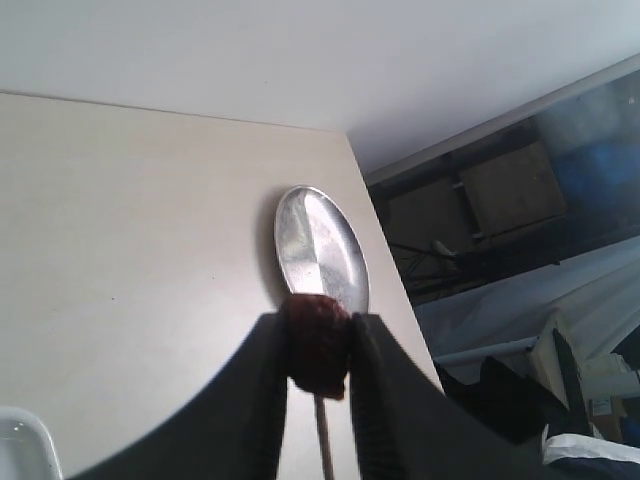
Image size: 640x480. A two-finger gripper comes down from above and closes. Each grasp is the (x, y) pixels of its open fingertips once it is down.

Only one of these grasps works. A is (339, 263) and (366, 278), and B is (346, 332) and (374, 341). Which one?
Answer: A

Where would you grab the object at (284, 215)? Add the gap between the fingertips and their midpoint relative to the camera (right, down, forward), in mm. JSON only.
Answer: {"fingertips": [[308, 182], [316, 225]], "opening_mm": 66, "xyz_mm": [-8, -19, 670]}

